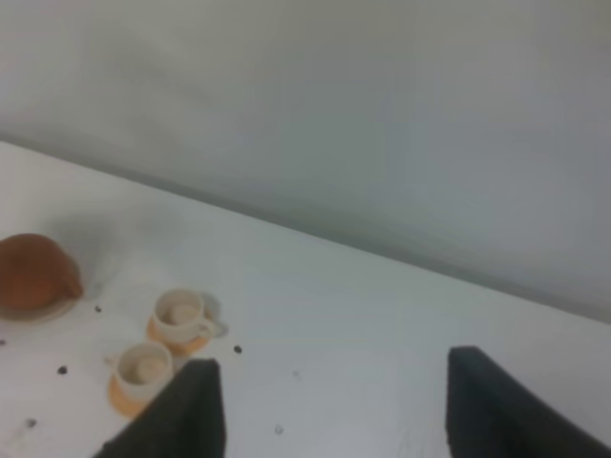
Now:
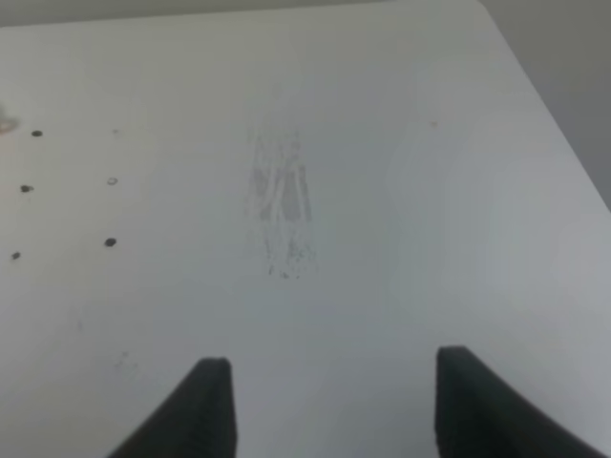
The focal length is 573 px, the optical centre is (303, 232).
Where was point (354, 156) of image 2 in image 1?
out of view
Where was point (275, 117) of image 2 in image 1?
[427, 416]
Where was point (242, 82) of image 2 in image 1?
[411, 360]
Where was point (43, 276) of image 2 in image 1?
out of view
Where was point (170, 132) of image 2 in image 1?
[337, 393]
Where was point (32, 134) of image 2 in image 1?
[234, 348]
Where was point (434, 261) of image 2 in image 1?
out of view
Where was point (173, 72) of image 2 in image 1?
[358, 324]
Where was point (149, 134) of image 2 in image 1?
[320, 388]
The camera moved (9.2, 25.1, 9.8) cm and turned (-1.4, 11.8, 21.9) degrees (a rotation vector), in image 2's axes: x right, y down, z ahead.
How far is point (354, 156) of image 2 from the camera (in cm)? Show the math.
In image 1: out of view, so can't triangulate
Depth by eye ≈ 51.1 cm
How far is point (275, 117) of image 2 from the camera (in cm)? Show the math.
In image 1: (427, 416)
Lens distortion: small
Corrected for the turn = (427, 416) rotated by (1.4, -11.8, -21.9) degrees = (364, 360)
Parallax in y = 360 − 117 = 243 px
Pixels from centre = 360 − 232 = 128 px
Depth = (focal length × move down − pixels from centre × move ahead) ÷ parallax = (573 × 25.1 − 128 × 9.8) ÷ 243 = (14382.3 − 1254.4) ÷ 243 = 13127.9 ÷ 243 = 54.0 cm
